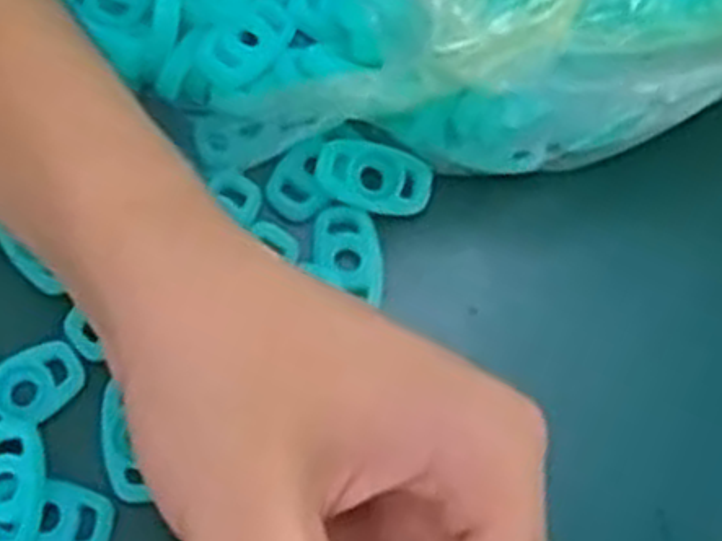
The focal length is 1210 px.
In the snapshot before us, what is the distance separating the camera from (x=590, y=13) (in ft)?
0.92

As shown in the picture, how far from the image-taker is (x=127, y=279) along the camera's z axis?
25.1cm

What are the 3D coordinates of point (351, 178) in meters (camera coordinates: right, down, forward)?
(-0.003, -0.026, 0.333)

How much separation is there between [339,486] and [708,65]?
14.2cm

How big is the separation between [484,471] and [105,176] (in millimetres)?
100

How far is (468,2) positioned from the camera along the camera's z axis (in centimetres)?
27.0

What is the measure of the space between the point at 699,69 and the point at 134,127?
0.464ft

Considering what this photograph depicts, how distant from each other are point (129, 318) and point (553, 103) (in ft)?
0.40

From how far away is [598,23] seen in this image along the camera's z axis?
0.918ft

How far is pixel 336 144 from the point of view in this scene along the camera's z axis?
33.3 cm

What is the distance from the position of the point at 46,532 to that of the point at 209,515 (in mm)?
80

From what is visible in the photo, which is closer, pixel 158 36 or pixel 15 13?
pixel 15 13

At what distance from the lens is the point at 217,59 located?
1.054 feet

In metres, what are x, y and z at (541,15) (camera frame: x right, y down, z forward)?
(0.042, -0.059, 0.279)

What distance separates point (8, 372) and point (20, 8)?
0.311ft

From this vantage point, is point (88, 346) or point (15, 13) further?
point (88, 346)

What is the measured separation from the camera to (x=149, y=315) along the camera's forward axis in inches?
9.72

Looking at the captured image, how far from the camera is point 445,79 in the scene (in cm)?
28.5

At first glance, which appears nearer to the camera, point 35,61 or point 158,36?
point 35,61

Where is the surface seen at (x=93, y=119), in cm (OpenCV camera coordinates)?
(-6.1, -3.4, 27.0)

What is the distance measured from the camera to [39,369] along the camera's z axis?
12.37 inches
